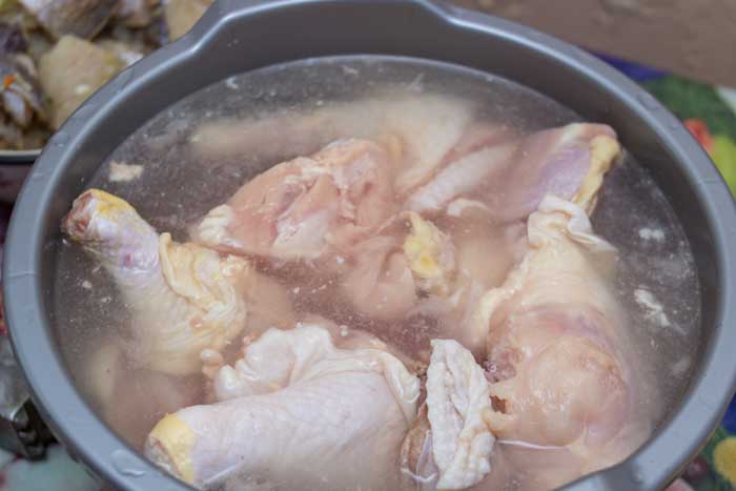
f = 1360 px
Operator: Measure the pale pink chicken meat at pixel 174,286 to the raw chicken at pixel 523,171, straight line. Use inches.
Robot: 7.0 in
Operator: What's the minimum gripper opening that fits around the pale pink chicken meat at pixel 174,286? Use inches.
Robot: 2.2 in
